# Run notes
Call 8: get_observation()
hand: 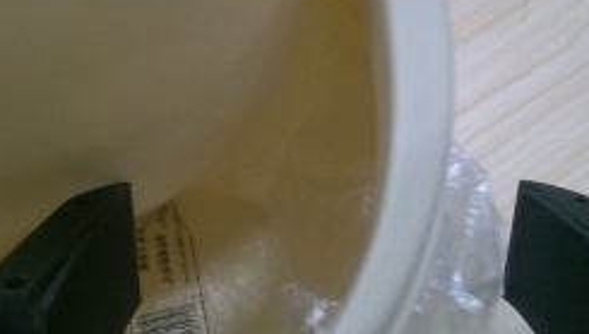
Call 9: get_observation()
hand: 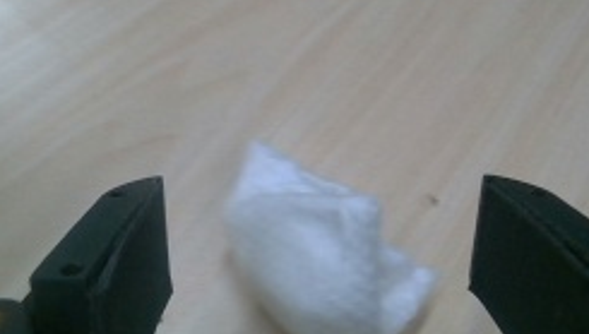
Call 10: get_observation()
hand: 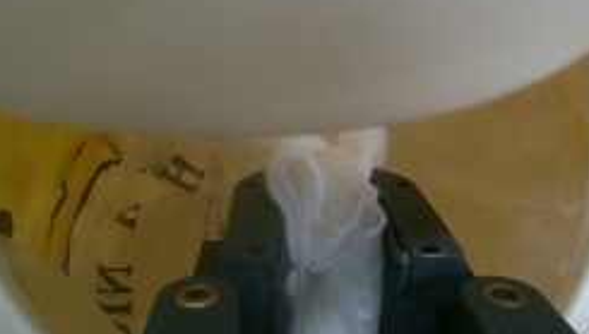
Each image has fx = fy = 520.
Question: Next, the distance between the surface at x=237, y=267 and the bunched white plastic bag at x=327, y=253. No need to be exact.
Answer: roughly 17 mm

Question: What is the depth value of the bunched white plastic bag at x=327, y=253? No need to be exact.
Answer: roughly 86 mm

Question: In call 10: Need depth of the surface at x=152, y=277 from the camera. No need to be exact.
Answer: roughly 207 mm

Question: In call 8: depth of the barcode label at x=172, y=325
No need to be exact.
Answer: roughly 200 mm

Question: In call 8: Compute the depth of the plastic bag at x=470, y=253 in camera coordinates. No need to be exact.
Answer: roughly 219 mm

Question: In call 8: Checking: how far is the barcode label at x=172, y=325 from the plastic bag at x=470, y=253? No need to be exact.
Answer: roughly 125 mm

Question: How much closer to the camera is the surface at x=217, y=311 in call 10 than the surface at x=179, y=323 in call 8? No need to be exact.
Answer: 134 mm

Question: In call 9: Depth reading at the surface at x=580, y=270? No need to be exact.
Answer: roughly 73 mm

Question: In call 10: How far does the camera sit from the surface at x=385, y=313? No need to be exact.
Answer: roughly 83 mm

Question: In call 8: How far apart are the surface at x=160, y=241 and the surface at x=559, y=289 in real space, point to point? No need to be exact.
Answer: roughly 168 mm

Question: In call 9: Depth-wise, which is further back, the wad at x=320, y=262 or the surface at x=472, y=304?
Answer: the surface at x=472, y=304

